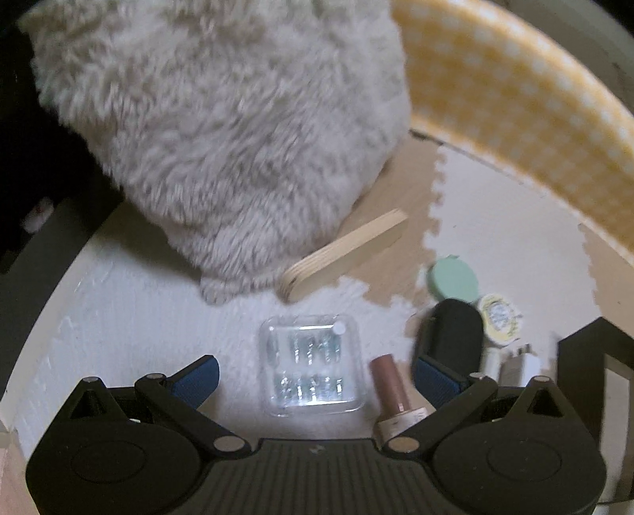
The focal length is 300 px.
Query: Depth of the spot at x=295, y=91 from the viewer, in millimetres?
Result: 141 mm.
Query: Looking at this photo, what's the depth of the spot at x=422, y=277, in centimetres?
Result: 25.9 cm.
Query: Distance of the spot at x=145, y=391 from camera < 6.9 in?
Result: Yep.
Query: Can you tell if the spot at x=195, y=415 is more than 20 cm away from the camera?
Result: Nope.
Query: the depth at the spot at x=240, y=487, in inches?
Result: 1.8 in.
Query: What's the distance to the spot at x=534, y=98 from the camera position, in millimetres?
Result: 235 mm.
